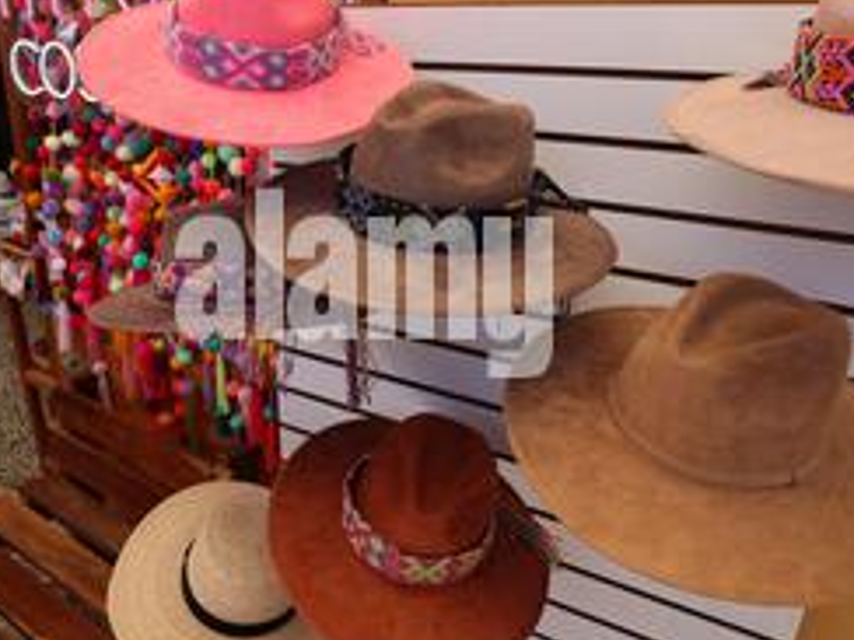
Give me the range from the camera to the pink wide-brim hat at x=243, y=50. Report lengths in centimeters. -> Roughly 85.3 centimeters.
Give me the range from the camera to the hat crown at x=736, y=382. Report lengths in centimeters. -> Roughly 71.5 centimeters.
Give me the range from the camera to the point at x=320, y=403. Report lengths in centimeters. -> Roughly 141.4 centimeters.
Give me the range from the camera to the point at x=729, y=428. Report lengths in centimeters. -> Roughly 72.3 centimeters.
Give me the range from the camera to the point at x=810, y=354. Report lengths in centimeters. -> Roughly 70.7 centimeters.
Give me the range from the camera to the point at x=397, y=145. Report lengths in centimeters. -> Roughly 79.1 centimeters.
